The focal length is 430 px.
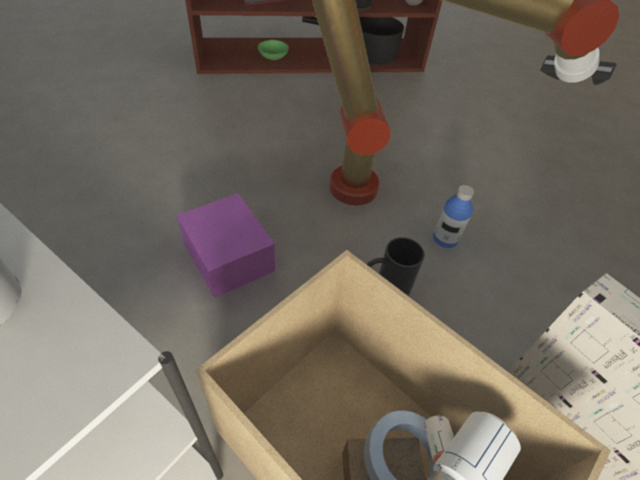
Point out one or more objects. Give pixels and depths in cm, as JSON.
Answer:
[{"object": "mug", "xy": [404, 256], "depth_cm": 83.0}, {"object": "bottle", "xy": [454, 218], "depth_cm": 86.2}, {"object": "box", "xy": [227, 244], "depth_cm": 78.5}]

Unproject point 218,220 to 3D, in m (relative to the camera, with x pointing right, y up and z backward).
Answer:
(-0.193, 0.037, -0.822)

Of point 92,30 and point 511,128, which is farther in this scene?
point 92,30

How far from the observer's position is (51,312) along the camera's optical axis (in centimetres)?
35.1

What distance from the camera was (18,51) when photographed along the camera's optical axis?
4.439 ft

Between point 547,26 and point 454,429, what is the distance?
66.3cm

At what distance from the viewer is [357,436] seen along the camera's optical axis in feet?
2.165

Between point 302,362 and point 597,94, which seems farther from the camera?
point 597,94

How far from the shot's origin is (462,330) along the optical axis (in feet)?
2.615

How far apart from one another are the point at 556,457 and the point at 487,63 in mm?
1358

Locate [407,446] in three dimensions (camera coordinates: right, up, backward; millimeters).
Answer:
(120, -282, -589)

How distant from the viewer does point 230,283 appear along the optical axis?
0.804 meters

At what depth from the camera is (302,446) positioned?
64.6cm

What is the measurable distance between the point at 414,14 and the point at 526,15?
68.0cm

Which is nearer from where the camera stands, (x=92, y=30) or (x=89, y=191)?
(x=89, y=191)

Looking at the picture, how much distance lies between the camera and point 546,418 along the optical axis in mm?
495

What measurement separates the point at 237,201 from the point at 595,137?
106.4cm

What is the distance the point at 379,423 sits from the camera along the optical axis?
57.2 cm
